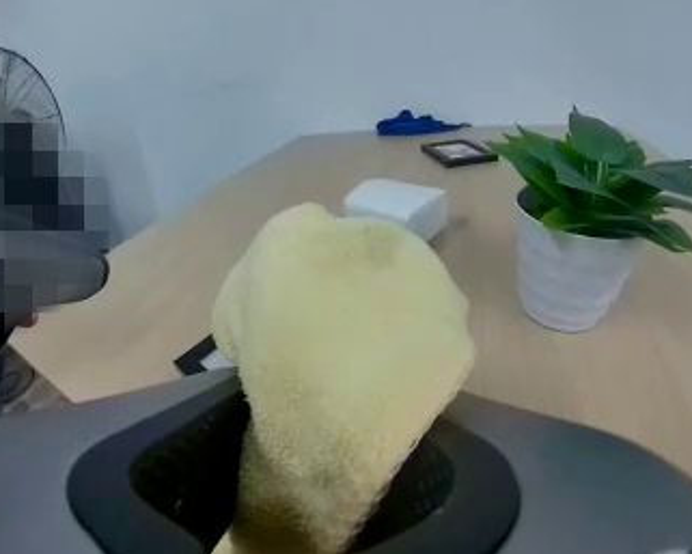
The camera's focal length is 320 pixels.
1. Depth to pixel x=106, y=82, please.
117.4 cm
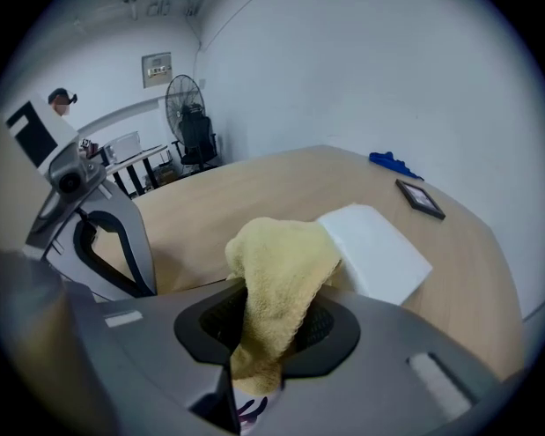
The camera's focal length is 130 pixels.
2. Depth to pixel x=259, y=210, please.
22.3 cm
